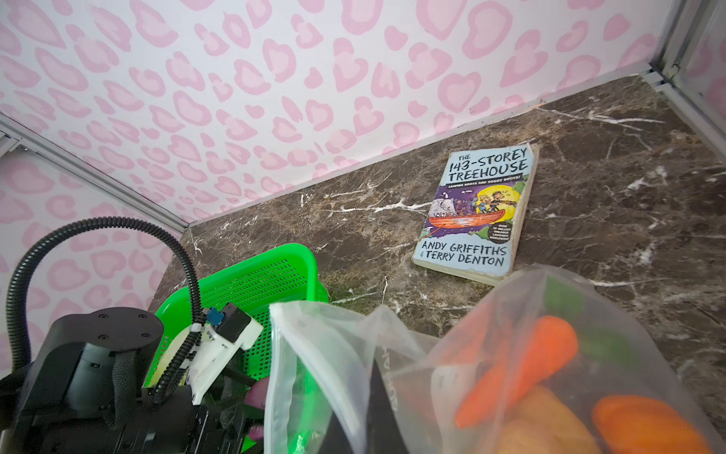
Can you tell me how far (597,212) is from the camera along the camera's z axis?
12.56 inches

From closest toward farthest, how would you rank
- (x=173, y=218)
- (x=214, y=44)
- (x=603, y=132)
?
(x=603, y=132)
(x=214, y=44)
(x=173, y=218)

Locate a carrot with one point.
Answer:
(526,367)

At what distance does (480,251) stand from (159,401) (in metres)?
0.37

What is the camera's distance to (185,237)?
31.36 inches

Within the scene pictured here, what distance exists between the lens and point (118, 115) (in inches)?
21.61

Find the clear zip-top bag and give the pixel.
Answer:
(334,353)

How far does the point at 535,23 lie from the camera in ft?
1.24

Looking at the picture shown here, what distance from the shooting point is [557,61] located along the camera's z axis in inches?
16.32

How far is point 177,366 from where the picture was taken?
0.751 ft

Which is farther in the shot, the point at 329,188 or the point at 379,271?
the point at 329,188

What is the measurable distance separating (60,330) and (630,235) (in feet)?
1.80

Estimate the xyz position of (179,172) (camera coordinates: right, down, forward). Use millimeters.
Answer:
(-482, -138, 676)

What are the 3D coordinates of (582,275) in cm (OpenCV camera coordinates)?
(25.7, 5.2, 29.5)

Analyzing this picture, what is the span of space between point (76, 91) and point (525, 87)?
864 mm

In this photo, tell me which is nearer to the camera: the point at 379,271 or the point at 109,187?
the point at 379,271

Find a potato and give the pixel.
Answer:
[542,428]

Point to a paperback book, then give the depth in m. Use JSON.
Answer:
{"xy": [476, 213], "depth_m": 0.362}

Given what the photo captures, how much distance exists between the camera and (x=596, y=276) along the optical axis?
29.0cm

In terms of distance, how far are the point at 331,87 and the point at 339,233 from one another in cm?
25.7

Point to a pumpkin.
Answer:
(645, 425)

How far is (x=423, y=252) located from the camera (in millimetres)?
376
